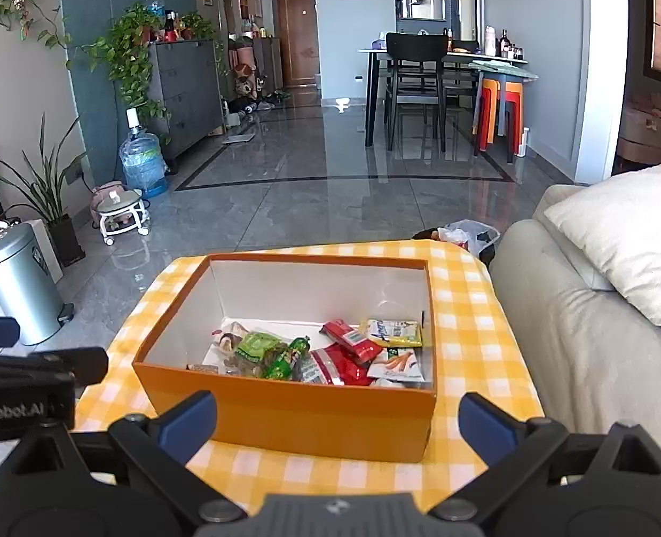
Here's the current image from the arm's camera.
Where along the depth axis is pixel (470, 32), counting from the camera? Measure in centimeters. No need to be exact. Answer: Roughly 390 centimeters from the viewpoint.
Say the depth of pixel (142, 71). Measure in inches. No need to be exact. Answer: That's 87 inches.
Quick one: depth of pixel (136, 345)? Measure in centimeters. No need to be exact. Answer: Maybe 55 centimeters.
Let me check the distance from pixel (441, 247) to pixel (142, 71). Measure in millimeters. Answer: 2445 millimeters or so.
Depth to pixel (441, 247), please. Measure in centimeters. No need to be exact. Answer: Close to 74 centimeters.
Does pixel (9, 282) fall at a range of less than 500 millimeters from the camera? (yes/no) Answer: no
